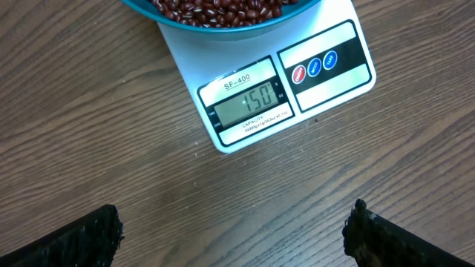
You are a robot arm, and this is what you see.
Query: So if I just push forward from here, do I pass within 1cm of the white scale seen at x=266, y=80? Answer yes or no.
Result: no
Query: Which direction along each gripper axis, and how far, to get the fingertips on the display seen at x=253, y=101? Roughly is fine.
Result: 1cm right, then 1cm up, then 13cm forward
